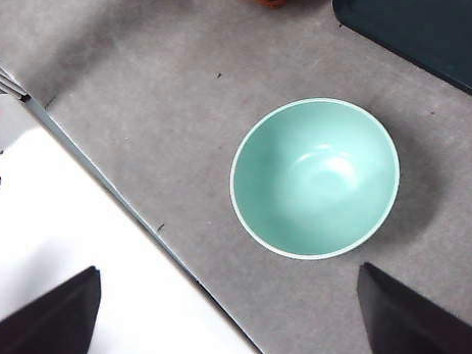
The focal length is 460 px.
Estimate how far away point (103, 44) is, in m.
0.530
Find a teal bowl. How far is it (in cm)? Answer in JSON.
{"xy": [315, 179], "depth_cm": 37.4}
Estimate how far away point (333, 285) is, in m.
0.349
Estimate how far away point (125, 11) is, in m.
0.535
